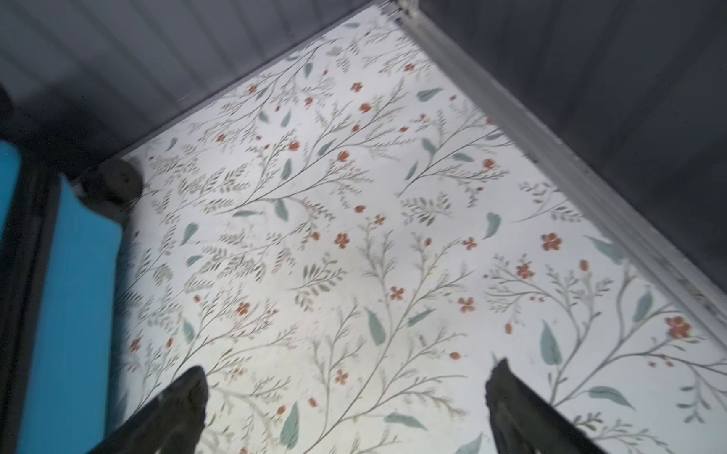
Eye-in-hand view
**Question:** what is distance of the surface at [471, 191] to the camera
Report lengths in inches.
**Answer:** 11.8

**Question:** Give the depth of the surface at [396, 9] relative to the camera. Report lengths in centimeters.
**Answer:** 45.0

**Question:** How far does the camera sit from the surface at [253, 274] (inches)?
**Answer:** 12.4

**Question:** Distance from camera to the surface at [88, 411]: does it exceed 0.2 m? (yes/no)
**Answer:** yes

